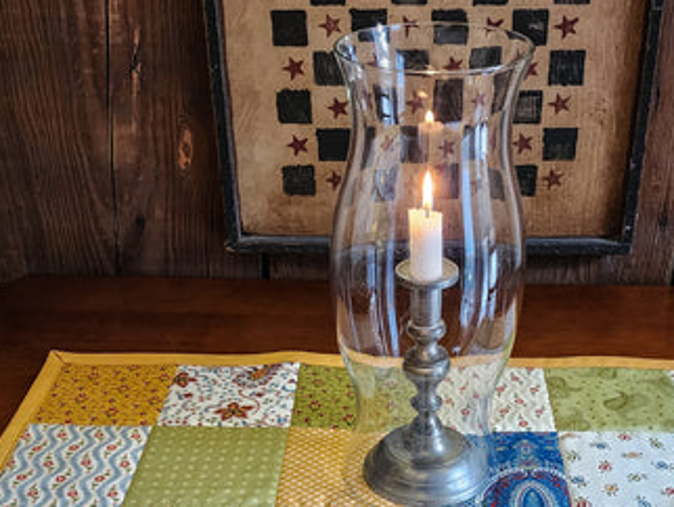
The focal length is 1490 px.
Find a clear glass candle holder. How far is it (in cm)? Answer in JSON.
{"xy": [428, 218], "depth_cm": 107.2}
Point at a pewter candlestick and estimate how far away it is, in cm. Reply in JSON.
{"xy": [425, 438], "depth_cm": 117.3}
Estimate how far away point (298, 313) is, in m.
1.437
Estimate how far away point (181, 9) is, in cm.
139.0
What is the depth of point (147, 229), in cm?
150.9
